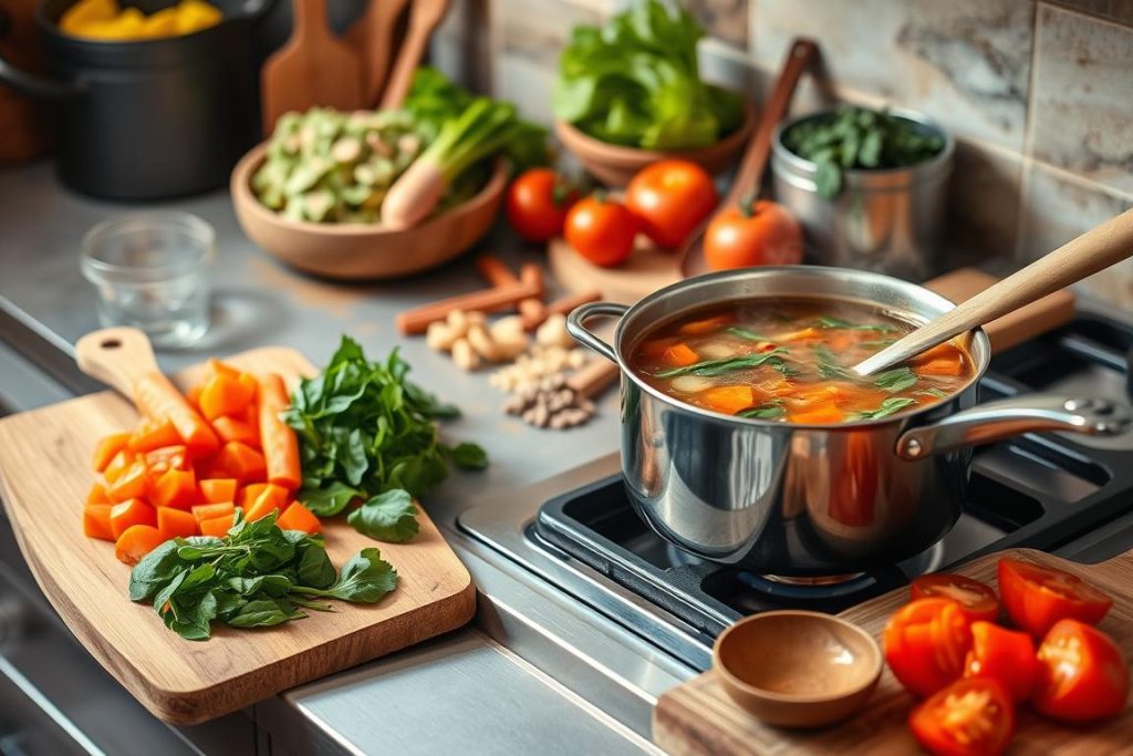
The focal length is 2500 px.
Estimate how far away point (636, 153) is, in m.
2.06
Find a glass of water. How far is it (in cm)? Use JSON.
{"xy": [152, 273], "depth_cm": 197.0}
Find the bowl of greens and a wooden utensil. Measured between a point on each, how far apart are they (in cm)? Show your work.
Bowl of greens: pixel (866, 187), depth ≈ 191.3 cm
Wooden utensil: pixel (754, 149), depth ≈ 204.2 cm
Gap in the image plane ≈ 8.7 cm
Depth gap = 204.2 − 191.3 = 12.9 cm
Distance = √(gap in the image plane² + depth gap²) = √(8.7² + 12.9²) = 15.6 cm
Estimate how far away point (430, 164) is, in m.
2.05
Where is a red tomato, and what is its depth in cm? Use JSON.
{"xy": [1047, 597], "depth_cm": 147.9}
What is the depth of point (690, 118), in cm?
203.8
